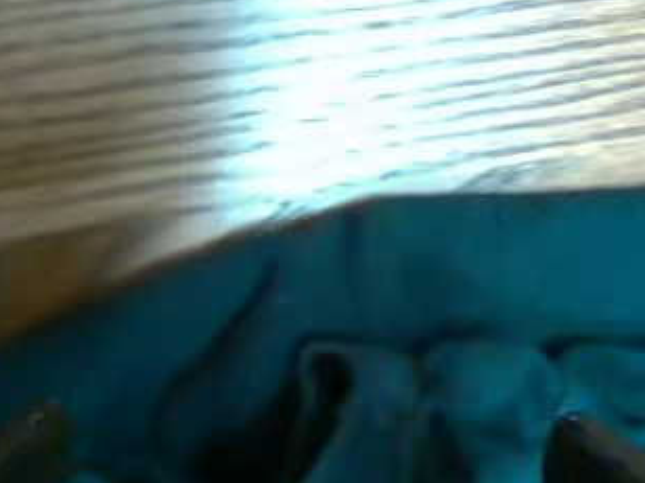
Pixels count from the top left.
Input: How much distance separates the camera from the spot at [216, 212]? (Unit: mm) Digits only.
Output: 147
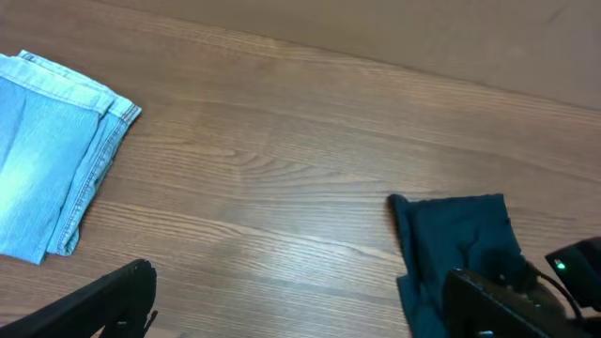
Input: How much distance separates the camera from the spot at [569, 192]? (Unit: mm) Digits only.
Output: 583
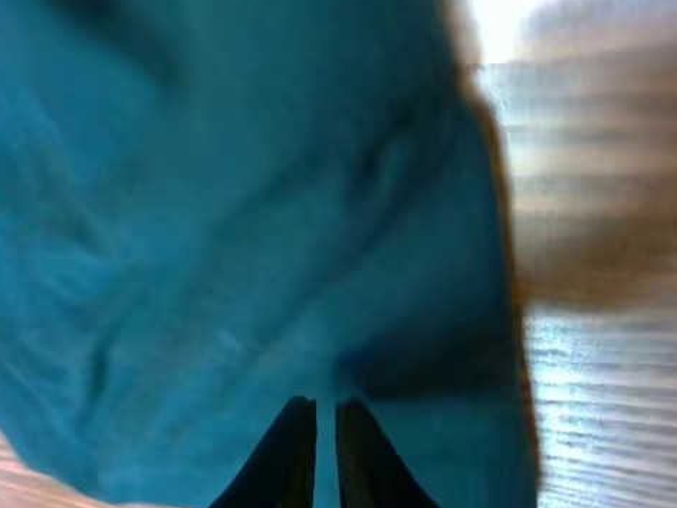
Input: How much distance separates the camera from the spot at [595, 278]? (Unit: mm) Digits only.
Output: 94
